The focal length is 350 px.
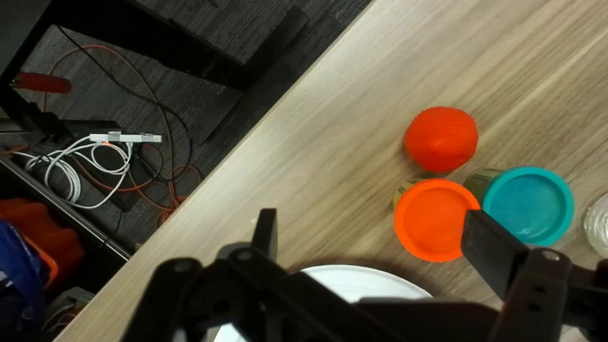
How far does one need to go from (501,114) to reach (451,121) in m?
0.062

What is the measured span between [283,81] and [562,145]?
115.0 centimetres

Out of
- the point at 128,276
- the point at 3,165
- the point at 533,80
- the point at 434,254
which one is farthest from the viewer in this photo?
the point at 3,165

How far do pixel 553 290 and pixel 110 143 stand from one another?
61.63 inches

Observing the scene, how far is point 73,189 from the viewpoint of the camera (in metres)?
1.445

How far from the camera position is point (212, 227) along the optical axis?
282 millimetres

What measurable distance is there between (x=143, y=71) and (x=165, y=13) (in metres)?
0.238

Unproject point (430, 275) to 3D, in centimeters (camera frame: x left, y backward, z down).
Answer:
(-9.7, -27.2, 8.0)

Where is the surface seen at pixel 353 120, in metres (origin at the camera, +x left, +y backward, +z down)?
(-0.036, -0.260, -0.039)

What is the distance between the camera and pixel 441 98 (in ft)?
0.827

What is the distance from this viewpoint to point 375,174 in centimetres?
26.4

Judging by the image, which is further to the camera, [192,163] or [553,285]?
[192,163]

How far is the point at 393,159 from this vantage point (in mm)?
262

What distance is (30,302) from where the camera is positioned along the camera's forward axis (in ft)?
3.610

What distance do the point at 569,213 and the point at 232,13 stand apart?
132.3 cm

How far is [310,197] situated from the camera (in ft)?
0.891

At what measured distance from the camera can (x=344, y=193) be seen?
269 millimetres

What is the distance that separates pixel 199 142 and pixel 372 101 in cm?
117.2

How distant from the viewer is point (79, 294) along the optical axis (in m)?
1.309

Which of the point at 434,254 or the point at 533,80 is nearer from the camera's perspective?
the point at 434,254

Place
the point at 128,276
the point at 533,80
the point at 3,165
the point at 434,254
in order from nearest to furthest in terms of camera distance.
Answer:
1. the point at 434,254
2. the point at 533,80
3. the point at 128,276
4. the point at 3,165

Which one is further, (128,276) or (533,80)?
(128,276)

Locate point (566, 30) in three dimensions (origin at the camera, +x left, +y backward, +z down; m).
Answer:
(-0.178, -0.238, -0.097)
